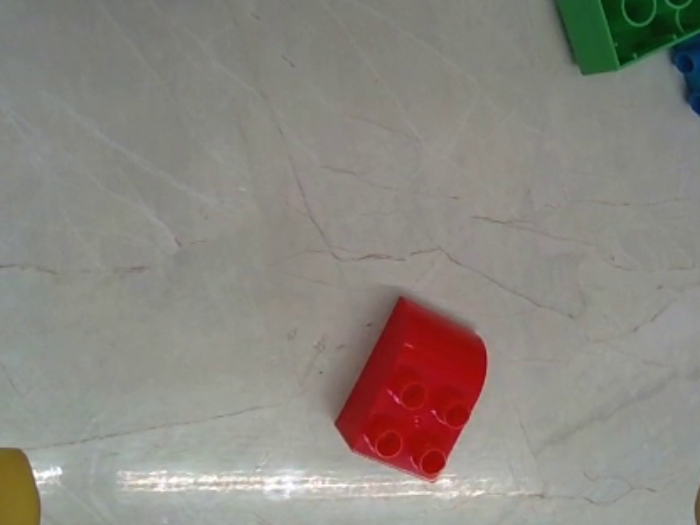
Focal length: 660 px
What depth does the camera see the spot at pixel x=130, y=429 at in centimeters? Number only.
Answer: 20
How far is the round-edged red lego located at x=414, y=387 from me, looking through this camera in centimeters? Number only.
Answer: 20
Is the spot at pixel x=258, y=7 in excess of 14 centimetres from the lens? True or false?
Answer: true
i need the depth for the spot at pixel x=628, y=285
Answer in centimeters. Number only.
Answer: 24
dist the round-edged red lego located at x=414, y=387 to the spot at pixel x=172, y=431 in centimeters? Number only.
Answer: 7
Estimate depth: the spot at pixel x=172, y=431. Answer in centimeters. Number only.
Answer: 20
